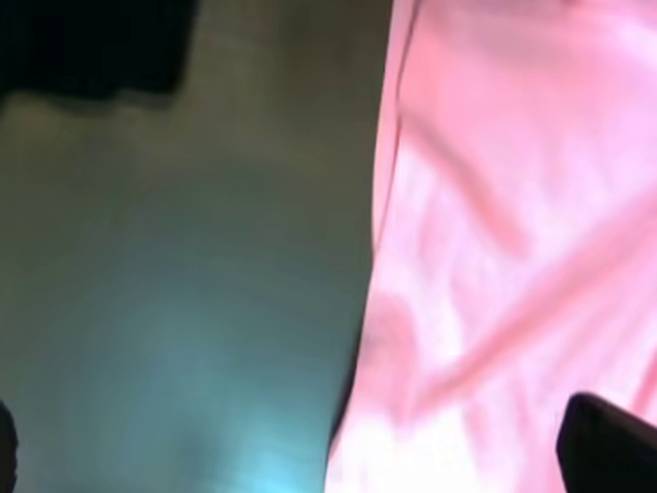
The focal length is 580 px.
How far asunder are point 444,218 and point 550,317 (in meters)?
0.073

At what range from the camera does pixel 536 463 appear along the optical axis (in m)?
0.300

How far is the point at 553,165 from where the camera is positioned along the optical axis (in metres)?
0.293

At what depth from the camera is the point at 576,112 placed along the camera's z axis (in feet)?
0.954

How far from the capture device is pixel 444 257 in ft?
0.960

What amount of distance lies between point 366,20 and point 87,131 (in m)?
0.152

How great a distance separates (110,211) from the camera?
11.26 inches

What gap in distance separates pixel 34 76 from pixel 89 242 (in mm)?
88

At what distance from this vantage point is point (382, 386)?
11.63 inches

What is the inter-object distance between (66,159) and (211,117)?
0.078 metres

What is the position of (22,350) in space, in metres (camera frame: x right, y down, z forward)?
(-0.162, 0.055, 0.291)

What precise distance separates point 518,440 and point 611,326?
2.92 inches

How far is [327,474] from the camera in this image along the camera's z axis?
30.4 cm

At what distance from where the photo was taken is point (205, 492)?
305 mm

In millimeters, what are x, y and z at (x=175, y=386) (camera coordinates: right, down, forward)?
(-80, 73, 297)

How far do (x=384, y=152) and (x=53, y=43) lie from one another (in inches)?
6.83

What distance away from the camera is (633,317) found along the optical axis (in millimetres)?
302

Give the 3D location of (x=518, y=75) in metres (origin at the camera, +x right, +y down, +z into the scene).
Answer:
(0.093, -0.085, 0.287)
